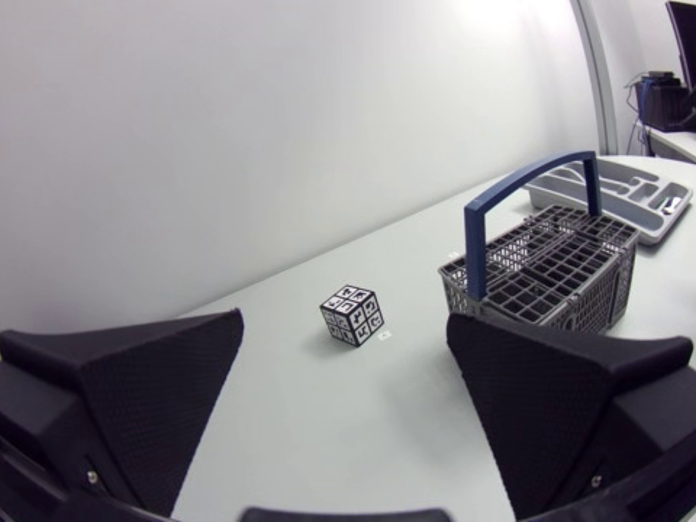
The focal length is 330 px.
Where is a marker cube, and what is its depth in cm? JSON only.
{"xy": [351, 315], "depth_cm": 44.0}
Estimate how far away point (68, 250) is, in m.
0.60
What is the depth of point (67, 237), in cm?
58.8
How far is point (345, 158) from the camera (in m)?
0.78
